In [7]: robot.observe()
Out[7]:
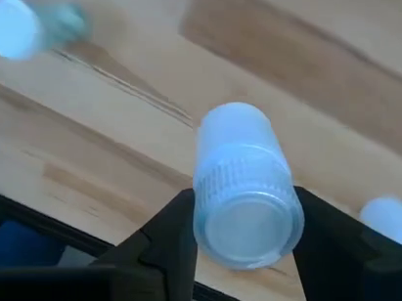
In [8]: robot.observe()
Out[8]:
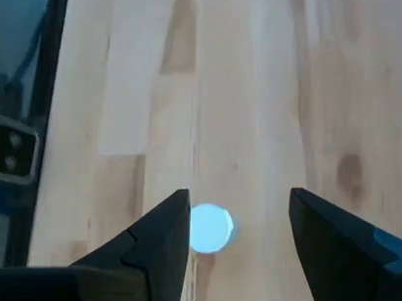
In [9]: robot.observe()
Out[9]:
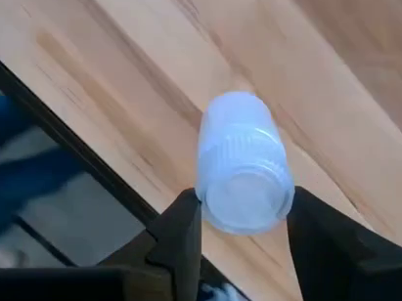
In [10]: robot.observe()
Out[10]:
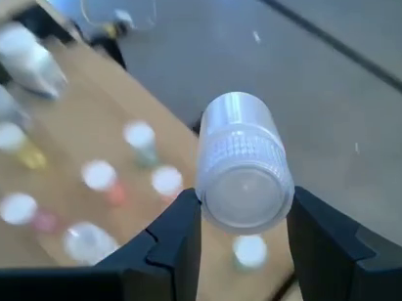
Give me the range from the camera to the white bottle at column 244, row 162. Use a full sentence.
Measured from the camera, the white bottle at column 244, row 162 is 9.4 cm away.
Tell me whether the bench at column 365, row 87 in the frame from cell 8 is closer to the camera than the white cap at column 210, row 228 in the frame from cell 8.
No.
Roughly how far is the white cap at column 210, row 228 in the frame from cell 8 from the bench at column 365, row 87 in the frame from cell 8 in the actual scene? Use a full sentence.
A string stretched from the white cap at column 210, row 228 in the frame from cell 8 to the bench at column 365, row 87 in the frame from cell 8 would measure 16.3 cm.
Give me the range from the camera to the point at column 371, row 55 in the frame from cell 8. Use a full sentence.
The camera is separated from the point at column 371, row 55 in the frame from cell 8 by 24.1 cm.
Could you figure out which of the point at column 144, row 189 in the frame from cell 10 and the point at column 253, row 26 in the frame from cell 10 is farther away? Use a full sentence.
Between the point at column 144, row 189 in the frame from cell 10 and the point at column 253, row 26 in the frame from cell 10, the one lying at greater depth is the point at column 253, row 26 in the frame from cell 10.
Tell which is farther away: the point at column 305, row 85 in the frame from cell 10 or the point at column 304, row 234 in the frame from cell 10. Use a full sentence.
Between the point at column 305, row 85 in the frame from cell 10 and the point at column 304, row 234 in the frame from cell 10, the object deeper in the scene is the point at column 305, row 85 in the frame from cell 10.
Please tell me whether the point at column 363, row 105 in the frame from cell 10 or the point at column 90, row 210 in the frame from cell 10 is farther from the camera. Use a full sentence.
Looking at the point at column 363, row 105 in the frame from cell 10 and the point at column 90, row 210 in the frame from cell 10, the one further back is the point at column 363, row 105 in the frame from cell 10.
